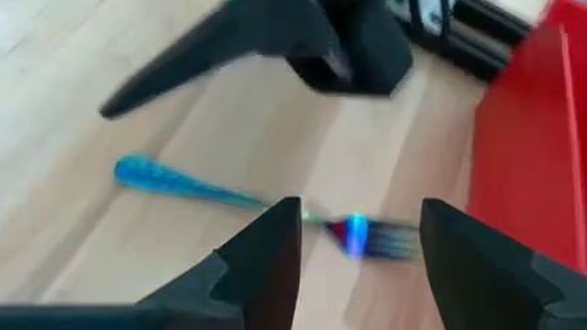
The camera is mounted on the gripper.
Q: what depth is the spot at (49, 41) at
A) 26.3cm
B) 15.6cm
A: A) 26.3cm
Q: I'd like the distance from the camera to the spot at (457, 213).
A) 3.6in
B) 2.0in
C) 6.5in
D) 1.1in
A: A) 3.6in
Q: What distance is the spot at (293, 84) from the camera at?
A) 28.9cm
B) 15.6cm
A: A) 28.9cm
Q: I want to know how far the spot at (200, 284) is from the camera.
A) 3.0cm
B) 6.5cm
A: B) 6.5cm
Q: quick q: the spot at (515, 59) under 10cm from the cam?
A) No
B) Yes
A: A) No
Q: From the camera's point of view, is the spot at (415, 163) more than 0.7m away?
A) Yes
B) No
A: B) No
